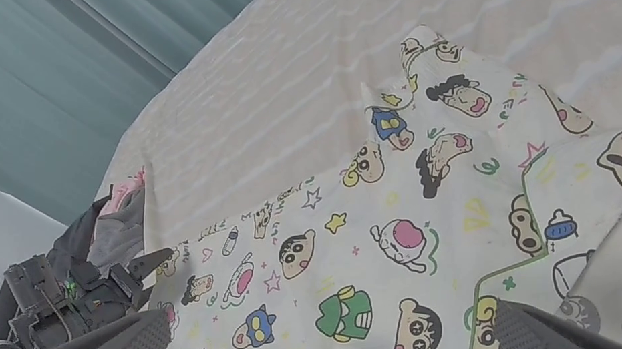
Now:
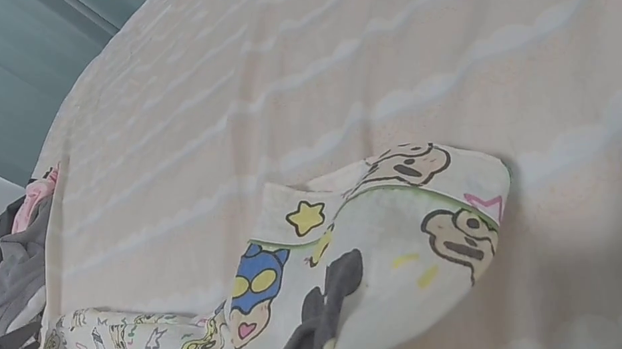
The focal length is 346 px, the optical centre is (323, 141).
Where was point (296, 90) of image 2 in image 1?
[380, 52]
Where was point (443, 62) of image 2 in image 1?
[468, 17]
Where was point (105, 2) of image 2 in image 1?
[163, 48]
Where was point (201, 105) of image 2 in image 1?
[302, 81]
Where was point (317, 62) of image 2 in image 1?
[391, 36]
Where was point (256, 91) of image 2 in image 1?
[350, 60]
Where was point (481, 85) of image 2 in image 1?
[489, 21]
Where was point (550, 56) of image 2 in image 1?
[521, 1]
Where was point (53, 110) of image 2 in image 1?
[105, 148]
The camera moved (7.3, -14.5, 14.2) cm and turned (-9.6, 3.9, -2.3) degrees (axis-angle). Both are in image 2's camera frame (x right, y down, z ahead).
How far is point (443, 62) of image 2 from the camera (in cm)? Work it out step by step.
Same point in image 1: (468, 17)
Lens distortion: too large to triangulate
Estimated depth ≈ 20.1 cm
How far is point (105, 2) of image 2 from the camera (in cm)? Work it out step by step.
Same point in image 1: (163, 48)
Lens distortion: too large to triangulate
Estimated depth ≈ 125.3 cm
